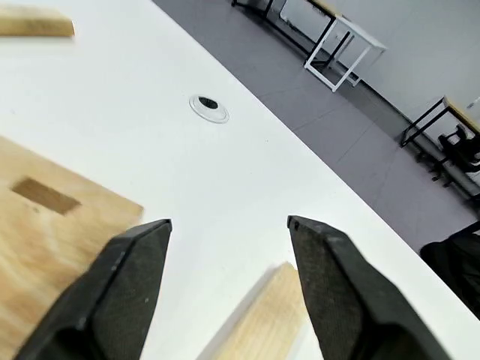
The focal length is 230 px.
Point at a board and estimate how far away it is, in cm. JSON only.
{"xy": [264, 335], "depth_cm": 15.2}
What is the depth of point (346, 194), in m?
0.36
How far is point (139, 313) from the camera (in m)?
0.07
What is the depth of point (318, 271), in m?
0.07
